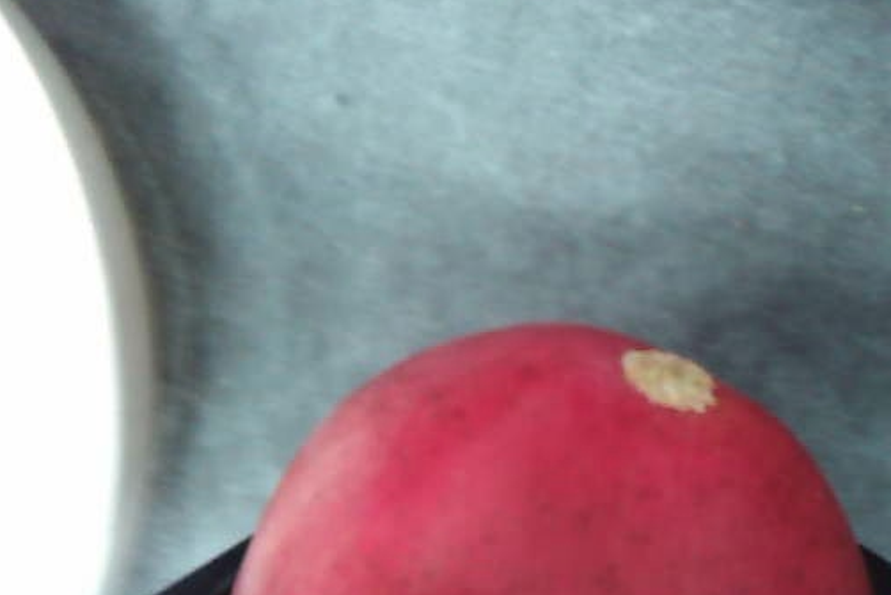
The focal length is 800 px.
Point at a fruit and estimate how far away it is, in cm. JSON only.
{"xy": [547, 560], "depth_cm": 6.7}
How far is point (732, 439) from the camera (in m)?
0.079
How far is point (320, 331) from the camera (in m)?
0.154
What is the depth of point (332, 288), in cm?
15.2
